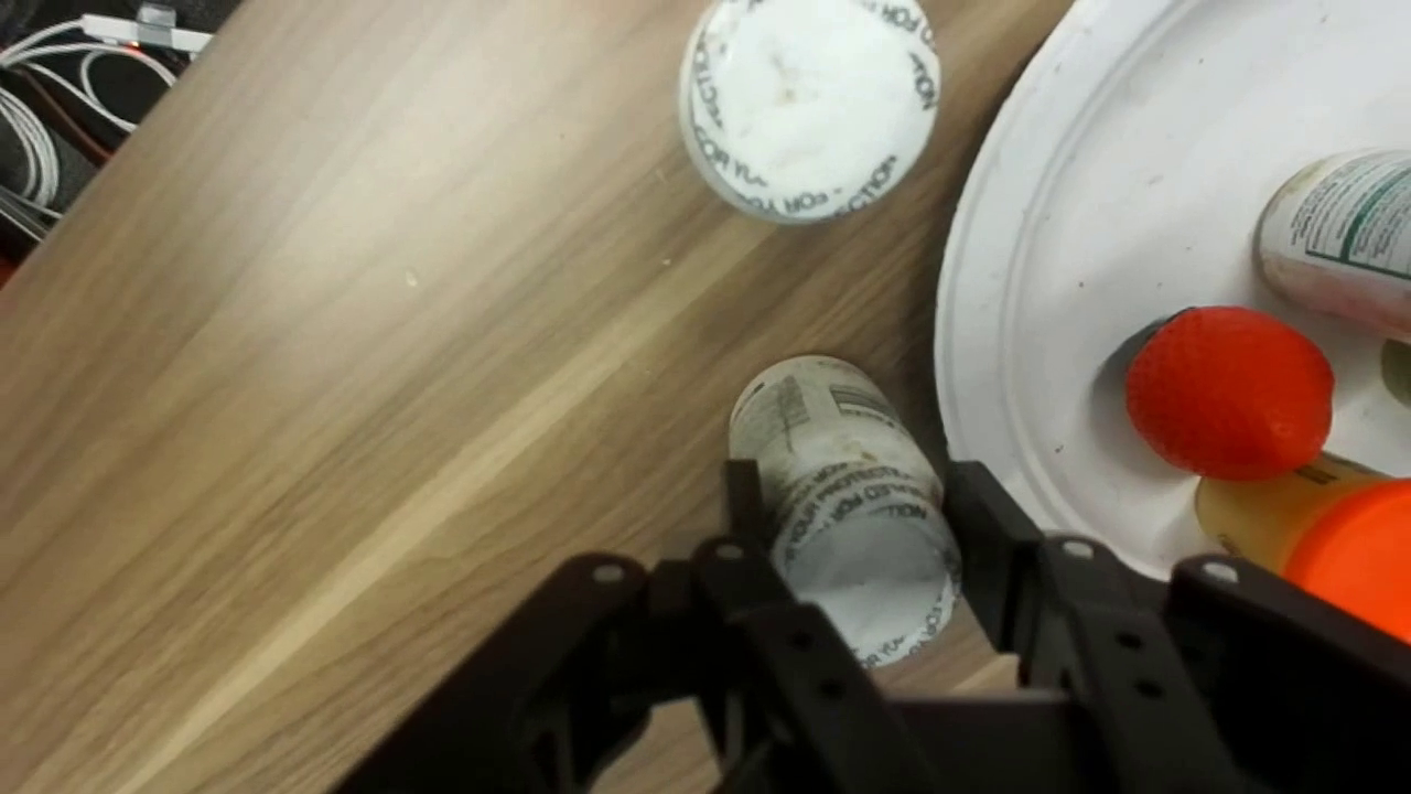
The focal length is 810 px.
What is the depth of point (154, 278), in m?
0.22
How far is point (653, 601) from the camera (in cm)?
12.0
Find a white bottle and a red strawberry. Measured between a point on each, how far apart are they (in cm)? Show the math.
White bottle: at (1335, 227), depth ≈ 18.9 cm
Red strawberry: at (1231, 373), depth ≈ 19.0 cm
Difference across the image ≈ 4.2 cm
Depth difference = 19.0 - 18.9 = 0.1 cm
Distance = √(difference across the image² + depth difference²) = √(4.2² + 0.1²) = 4.2 cm
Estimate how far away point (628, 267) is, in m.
0.22
